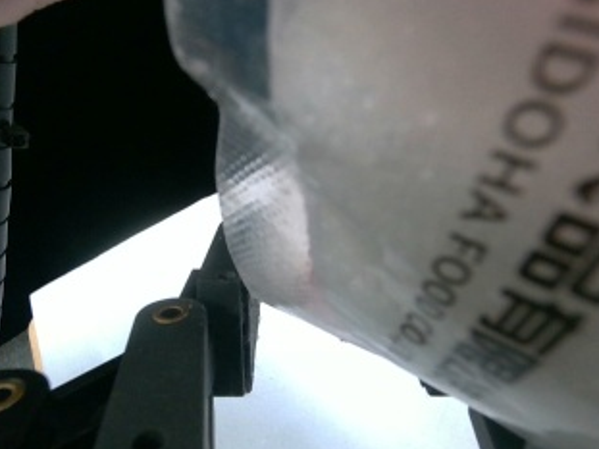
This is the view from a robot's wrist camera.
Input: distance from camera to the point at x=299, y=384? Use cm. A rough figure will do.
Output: 25 centimeters.
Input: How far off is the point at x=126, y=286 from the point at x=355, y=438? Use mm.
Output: 229 millimeters.
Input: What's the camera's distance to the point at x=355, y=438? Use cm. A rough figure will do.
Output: 22 centimeters.
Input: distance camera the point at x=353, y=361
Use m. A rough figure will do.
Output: 0.25 meters.
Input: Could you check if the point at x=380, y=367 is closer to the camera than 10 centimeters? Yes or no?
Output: No.
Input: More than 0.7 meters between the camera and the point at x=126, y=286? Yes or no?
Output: No.
